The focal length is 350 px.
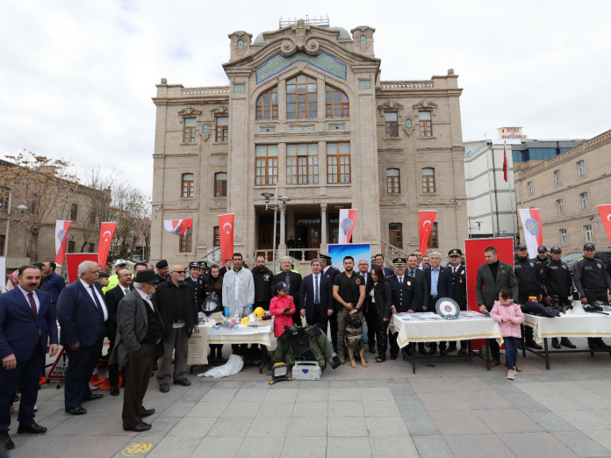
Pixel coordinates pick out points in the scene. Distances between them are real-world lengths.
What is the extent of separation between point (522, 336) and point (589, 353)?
1515 mm

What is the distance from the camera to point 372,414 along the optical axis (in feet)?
15.8

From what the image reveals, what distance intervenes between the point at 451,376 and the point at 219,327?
4.49 metres

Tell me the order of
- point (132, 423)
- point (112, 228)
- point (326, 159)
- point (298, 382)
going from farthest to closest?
point (326, 159) > point (112, 228) > point (298, 382) > point (132, 423)

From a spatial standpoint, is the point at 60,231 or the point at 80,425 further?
the point at 60,231

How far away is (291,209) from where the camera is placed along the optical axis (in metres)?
24.8

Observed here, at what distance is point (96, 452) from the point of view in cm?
411

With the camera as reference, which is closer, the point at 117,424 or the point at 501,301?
the point at 117,424

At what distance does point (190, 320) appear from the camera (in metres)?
6.47

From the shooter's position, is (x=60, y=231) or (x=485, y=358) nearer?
(x=485, y=358)

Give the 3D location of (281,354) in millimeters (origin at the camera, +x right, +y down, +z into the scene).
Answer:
(-457, 2397, 6713)

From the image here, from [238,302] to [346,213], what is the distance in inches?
364

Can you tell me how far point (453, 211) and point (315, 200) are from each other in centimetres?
1030

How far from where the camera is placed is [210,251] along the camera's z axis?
23.7 m

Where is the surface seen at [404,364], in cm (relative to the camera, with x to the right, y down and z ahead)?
(203, 279, 710)

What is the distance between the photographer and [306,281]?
7.88m

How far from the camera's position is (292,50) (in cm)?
2360

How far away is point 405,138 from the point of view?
25801mm

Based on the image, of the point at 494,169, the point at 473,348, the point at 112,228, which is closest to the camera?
the point at 473,348

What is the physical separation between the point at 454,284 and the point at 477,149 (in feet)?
147

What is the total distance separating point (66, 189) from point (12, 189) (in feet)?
11.8

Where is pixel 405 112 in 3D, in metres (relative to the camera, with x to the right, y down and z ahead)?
(7.51, -8.76, 25.99)

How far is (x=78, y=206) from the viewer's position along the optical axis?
36.6 metres
